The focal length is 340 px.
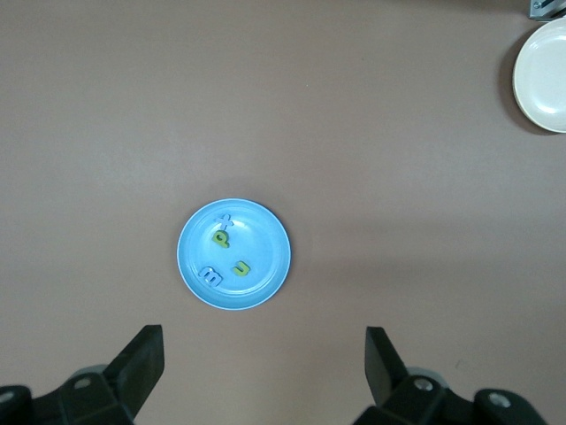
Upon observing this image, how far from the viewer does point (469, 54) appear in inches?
24.38

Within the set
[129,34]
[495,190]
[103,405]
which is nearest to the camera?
[103,405]

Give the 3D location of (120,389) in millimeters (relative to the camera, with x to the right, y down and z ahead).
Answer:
(-55, 58, 114)

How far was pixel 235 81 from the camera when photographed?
1.992 ft

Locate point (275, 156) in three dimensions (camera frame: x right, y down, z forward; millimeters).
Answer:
(-19, -108, 619)

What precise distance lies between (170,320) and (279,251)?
241mm

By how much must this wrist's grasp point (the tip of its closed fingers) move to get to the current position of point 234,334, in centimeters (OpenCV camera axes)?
(-8.5, 15.7, 47.4)

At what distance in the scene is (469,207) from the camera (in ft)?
2.093

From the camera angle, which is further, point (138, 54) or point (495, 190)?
point (495, 190)

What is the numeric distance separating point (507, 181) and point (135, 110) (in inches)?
27.28

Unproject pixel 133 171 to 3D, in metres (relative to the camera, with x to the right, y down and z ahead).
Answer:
(-0.273, -0.080, 0.611)

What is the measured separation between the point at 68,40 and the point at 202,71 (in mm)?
236

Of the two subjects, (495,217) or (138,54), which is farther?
(495,217)

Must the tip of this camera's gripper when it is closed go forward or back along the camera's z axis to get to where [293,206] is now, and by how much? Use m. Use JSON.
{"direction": "forward", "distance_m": 0.462}

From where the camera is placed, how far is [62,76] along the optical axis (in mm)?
595

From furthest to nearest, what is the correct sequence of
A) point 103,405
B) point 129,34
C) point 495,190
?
point 495,190, point 129,34, point 103,405

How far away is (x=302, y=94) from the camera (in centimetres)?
61.3

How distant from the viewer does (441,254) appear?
2.106 ft

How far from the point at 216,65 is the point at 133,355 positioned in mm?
580

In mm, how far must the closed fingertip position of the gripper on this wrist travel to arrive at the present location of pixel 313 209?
473

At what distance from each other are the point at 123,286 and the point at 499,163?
73.2cm

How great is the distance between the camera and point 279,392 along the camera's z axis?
649 millimetres

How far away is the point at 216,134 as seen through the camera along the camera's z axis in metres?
0.612

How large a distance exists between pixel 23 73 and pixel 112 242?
330 mm

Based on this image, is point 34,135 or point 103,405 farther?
point 34,135

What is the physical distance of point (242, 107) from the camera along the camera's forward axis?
2.003 ft

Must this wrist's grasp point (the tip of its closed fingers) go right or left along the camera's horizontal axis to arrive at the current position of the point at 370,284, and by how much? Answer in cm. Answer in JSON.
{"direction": "right", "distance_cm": 16.8}
